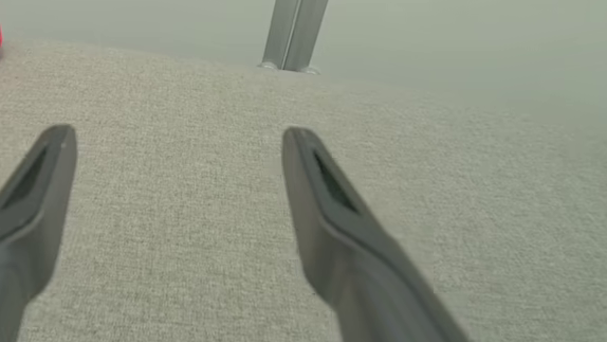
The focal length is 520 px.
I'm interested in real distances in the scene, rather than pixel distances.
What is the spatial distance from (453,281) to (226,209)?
11.8cm

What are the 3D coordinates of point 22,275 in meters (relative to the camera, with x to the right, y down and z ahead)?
(-0.041, 0.016, 0.071)

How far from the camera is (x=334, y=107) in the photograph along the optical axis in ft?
1.39

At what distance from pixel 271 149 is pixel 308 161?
0.25m

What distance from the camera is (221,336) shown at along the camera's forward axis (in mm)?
227

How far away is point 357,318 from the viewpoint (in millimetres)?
79

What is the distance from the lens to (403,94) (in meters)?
0.48

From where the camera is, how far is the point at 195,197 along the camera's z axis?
0.29 m

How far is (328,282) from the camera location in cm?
8.9

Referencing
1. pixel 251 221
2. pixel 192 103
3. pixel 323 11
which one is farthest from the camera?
pixel 323 11

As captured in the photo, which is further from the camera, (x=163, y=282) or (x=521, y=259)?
(x=521, y=259)

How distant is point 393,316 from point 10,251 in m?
0.05

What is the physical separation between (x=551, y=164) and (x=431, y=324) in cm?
38.5

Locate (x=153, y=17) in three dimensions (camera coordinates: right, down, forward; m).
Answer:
(-0.213, -0.224, 0.716)

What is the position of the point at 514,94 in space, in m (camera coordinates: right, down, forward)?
(0.312, -0.120, 0.884)

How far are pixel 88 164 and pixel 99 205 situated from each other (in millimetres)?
37

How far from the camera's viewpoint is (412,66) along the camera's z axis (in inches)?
32.75

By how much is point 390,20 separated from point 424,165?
46.0 cm

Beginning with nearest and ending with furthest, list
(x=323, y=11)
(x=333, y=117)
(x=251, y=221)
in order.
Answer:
(x=251, y=221)
(x=333, y=117)
(x=323, y=11)

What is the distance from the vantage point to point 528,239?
0.34 metres

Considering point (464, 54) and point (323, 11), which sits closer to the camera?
point (323, 11)

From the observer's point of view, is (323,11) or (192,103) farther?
(323,11)

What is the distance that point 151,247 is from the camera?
250 millimetres
